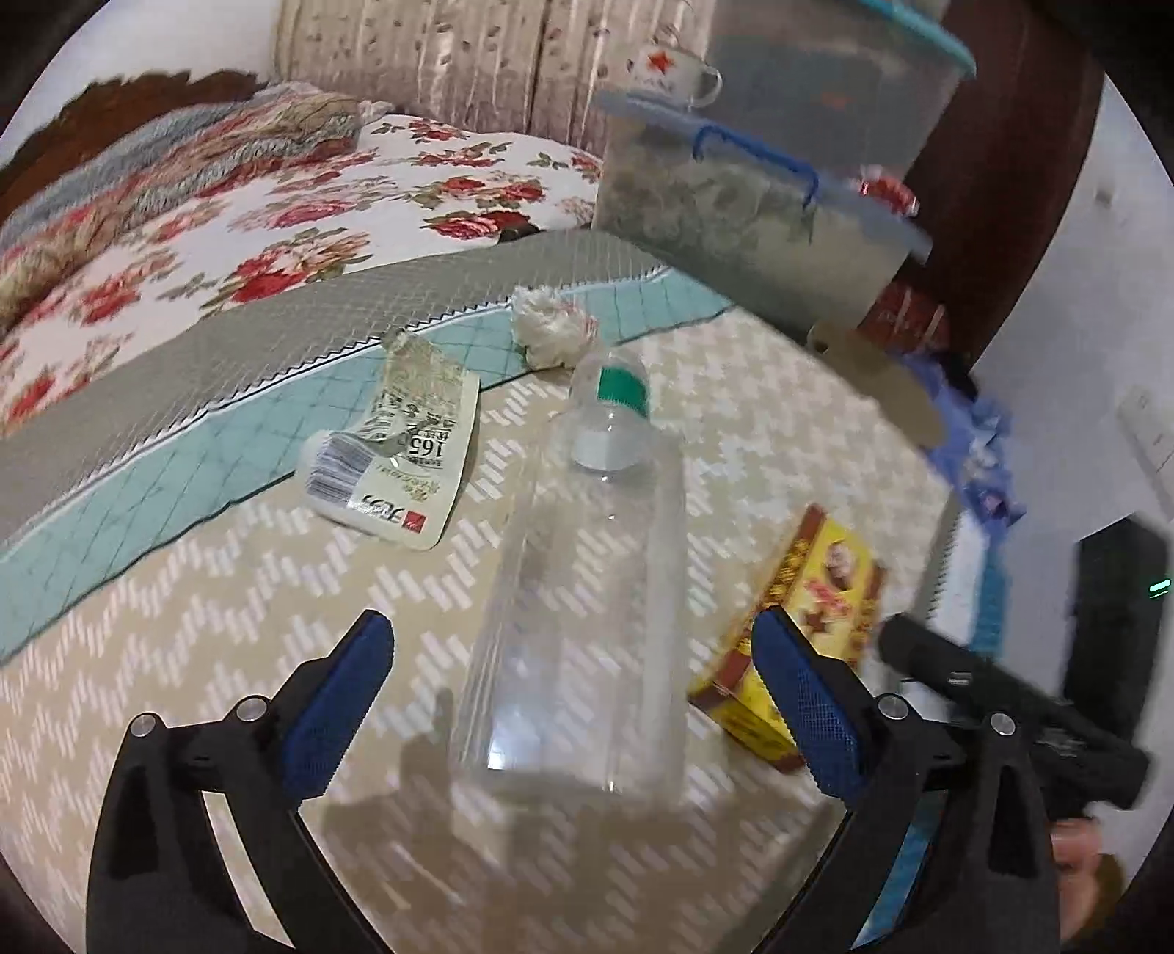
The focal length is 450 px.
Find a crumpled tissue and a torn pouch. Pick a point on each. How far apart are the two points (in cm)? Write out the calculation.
Crumpled tissue: pixel (551, 335), depth ≈ 24.8 cm
Torn pouch: pixel (400, 456), depth ≈ 20.1 cm
Gap across the image ≈ 10.0 cm
Depth gap = 24.8 − 20.1 = 4.7 cm
Total distance = √(gap across the image² + depth gap²) = √(10.0² + 4.7²) = 11.0 cm
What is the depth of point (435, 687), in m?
0.146
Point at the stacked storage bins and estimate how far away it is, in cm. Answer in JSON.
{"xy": [742, 213], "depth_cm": 44.7}
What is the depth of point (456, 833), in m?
0.114
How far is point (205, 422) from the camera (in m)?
0.197
